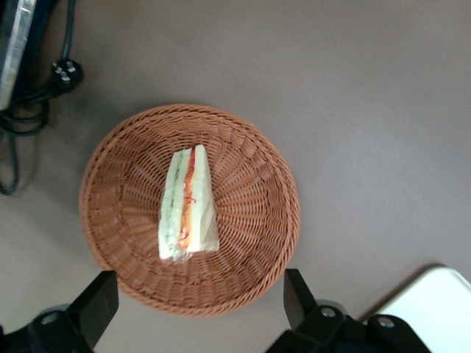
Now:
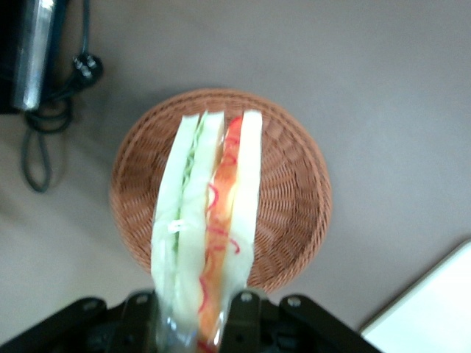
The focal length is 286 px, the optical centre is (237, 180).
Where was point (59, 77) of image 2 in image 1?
[37, 79]
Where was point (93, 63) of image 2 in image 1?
[73, 69]
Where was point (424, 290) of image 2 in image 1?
hidden
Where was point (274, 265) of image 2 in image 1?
[241, 282]
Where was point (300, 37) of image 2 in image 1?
[279, 61]
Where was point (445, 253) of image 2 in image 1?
[408, 278]
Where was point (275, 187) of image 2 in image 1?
[247, 204]
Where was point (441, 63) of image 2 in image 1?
[408, 97]
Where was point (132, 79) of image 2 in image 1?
[112, 87]
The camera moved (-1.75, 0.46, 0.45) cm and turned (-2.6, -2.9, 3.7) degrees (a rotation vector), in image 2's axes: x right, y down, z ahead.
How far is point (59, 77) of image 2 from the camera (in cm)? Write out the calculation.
In image 1: (37, 79)
Lens distortion: small
With the camera's turn undone = (37, 79) rotated by (2.6, 2.9, -3.7) degrees = (49, 80)
Disparity in x = 49 - 59 = -10 px
Pixels from centre = 49 - 237 = -188 px
Depth = (focal length * move right - pixels from centre * move ahead) / disparity = (286 * (-1.75) - (-188) * 0.45) / (-10) = (-500.5 - (-84.6)) / (-10) = -415.9 / (-10) = 41.6 cm
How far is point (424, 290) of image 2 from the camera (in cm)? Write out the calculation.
In image 1: hidden, so can't triangulate
Estimated depth ~ 44.0 cm
